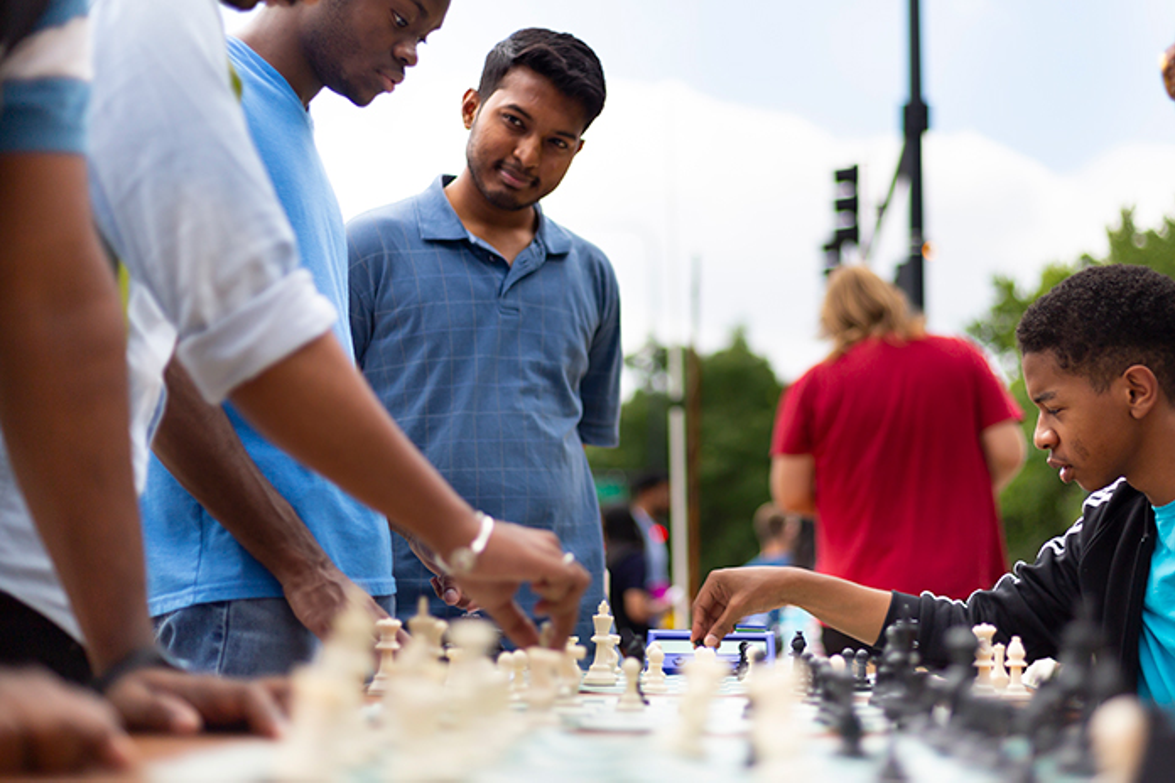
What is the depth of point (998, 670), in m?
2.18
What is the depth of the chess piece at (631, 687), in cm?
171.8
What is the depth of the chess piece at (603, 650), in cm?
217.2
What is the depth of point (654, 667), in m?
2.11
